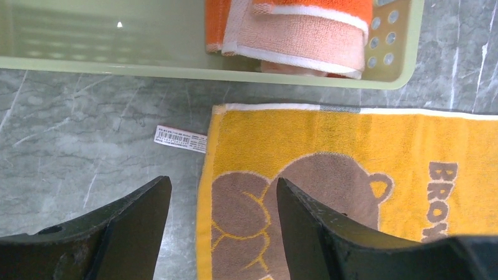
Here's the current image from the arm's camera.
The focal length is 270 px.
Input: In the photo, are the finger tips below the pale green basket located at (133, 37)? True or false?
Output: True.
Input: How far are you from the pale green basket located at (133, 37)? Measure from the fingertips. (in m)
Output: 0.147 m.
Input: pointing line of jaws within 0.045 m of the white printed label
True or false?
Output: False.
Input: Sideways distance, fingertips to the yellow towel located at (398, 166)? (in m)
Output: Right by 0.188 m.
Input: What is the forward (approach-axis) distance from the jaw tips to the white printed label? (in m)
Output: 0.076 m.
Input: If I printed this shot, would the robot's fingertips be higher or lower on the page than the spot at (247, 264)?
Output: Higher.
